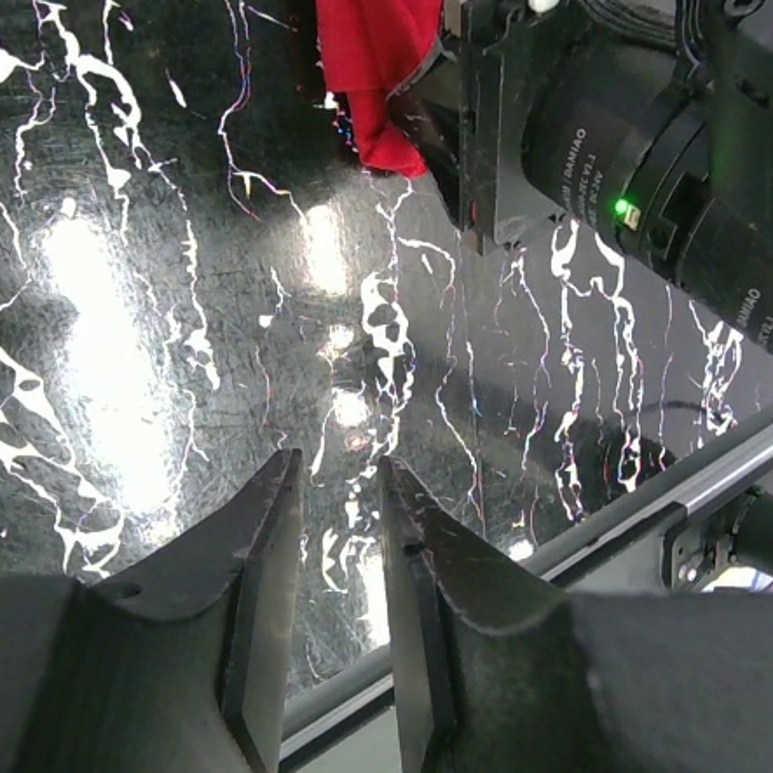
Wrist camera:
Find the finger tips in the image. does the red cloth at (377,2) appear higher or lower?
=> Higher.
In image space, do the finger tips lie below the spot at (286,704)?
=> Nope.
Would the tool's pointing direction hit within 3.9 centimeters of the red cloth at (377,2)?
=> Yep.
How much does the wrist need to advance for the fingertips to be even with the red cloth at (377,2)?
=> About 199 millimeters.
